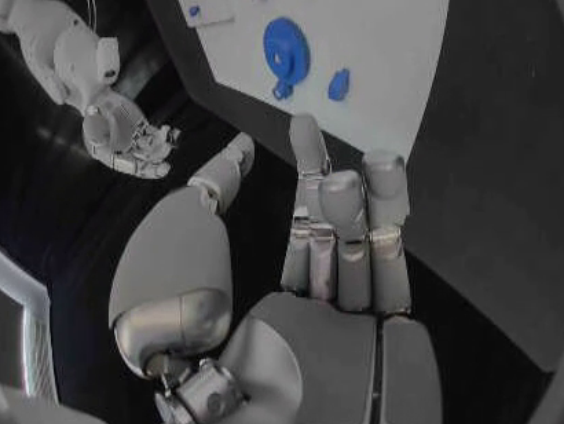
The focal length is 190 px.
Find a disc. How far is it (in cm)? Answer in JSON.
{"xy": [285, 51], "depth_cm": 16.9}
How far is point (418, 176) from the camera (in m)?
0.16
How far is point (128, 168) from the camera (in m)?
0.18
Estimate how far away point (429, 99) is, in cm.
11.3
